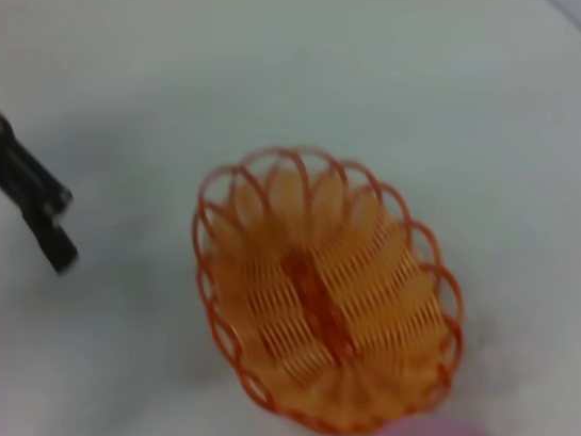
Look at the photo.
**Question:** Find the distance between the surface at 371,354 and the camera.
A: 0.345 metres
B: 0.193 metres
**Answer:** A: 0.345 metres

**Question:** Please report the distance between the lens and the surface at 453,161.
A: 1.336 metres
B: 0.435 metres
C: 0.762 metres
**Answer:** B: 0.435 metres

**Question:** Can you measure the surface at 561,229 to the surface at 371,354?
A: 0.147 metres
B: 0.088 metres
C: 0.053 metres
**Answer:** A: 0.147 metres

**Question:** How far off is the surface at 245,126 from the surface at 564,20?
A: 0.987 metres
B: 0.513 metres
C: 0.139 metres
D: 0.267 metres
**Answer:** D: 0.267 metres

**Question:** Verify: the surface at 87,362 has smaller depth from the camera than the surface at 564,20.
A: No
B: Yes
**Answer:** B: Yes

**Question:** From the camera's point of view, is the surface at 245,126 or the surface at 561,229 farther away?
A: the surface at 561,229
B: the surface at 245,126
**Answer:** B: the surface at 245,126

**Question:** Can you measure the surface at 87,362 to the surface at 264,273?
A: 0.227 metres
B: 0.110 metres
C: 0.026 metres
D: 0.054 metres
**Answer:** B: 0.110 metres

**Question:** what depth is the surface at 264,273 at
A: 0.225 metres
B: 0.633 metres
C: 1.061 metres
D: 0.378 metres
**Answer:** D: 0.378 metres

